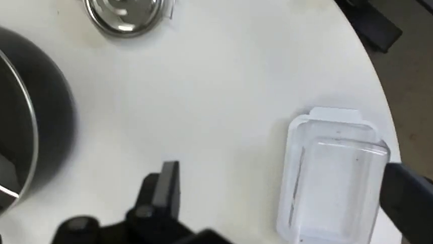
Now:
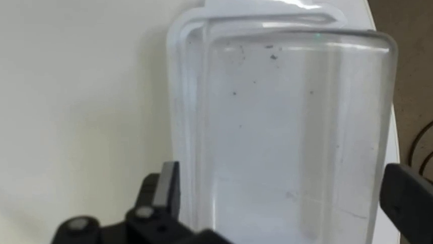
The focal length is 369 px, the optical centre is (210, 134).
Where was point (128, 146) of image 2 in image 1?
[258, 173]
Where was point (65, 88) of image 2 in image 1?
[234, 140]
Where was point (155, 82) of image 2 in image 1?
[278, 144]
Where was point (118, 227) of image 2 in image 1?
on the gripper
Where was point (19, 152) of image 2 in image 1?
[204, 167]
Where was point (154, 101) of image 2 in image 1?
[275, 153]
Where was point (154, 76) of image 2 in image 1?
[278, 141]
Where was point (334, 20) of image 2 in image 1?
[371, 128]
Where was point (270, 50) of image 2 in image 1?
[338, 138]
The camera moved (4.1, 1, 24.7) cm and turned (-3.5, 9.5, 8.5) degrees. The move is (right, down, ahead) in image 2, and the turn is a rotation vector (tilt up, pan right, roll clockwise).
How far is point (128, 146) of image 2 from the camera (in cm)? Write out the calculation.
Same point in image 1: (258, 173)
Lens distortion: small
With the camera's turn undone = (258, 173) rotated by (3.5, -9.5, -8.5) degrees = (200, 147)
Shift in x = 200 - 128 = 72 px
Pixels from centre = 200 - 210 = -10 px
Depth = (focal length · move right - pixels from centre · move ahead) / shift = (369 · 4.1 - (-10) · 24.7) / 72 = (1512.9 - (-247)) / 72 = 1759.9 / 72 = 24.4 cm
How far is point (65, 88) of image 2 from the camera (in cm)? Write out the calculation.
Same point in image 1: (234, 140)
Lens distortion: small
With the camera's turn undone = (234, 140) rotated by (3.5, -9.5, -8.5) degrees = (172, 118)
Shift in x = 172 - 65 = 107 px
Pixels from centre = 172 - 210 = -38 px
Depth = (focal length · move right - pixels from centre · move ahead) / shift = (369 · 4.1 - (-38) · 24.7) / 107 = (1512.9 - (-938.6)) / 107 = 2451.5 / 107 = 22.9 cm
